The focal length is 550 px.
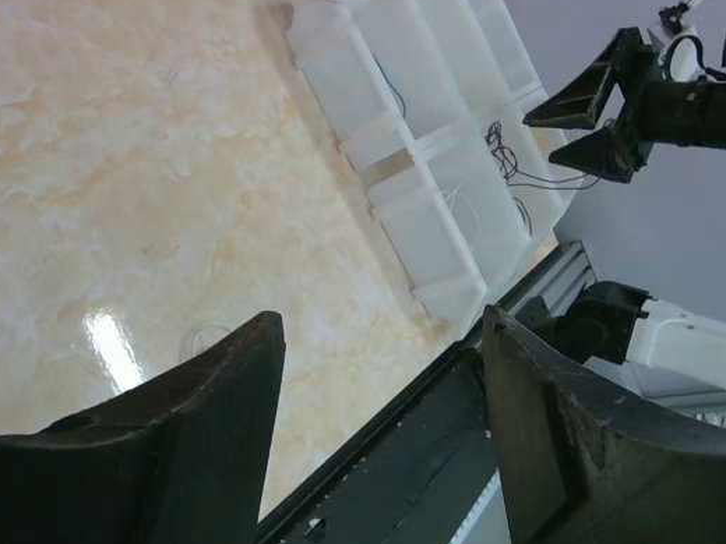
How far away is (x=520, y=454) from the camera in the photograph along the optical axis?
0.106 meters

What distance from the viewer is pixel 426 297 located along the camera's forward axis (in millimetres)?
541

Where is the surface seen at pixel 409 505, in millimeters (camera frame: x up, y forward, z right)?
(-197, 466, 40)

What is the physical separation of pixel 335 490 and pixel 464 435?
170 millimetres

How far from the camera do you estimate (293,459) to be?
0.404m

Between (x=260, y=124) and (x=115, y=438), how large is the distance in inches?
16.70

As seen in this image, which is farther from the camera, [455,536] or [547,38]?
[547,38]

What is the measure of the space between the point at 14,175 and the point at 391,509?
36.2cm

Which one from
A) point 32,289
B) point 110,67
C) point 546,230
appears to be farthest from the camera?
point 546,230

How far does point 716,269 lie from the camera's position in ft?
2.546

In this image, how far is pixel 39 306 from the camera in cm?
31.0

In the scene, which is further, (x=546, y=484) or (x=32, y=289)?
(x=32, y=289)

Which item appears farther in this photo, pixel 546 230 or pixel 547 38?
pixel 547 38

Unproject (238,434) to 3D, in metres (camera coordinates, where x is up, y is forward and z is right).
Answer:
(-0.031, 0.105, -0.024)

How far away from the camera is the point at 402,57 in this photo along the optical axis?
556 millimetres

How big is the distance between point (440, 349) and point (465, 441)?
0.092 m

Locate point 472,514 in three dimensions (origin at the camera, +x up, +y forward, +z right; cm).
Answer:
(-22.9, 51.9, 10.4)

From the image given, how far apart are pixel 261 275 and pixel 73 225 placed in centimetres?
13.7

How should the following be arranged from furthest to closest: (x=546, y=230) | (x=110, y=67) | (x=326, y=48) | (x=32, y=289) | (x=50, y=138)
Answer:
(x=546, y=230), (x=326, y=48), (x=110, y=67), (x=50, y=138), (x=32, y=289)

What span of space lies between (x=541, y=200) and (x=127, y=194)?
48.5 cm

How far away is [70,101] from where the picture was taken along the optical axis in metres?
0.350

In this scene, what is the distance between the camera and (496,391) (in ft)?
0.420

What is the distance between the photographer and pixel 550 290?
2.502ft
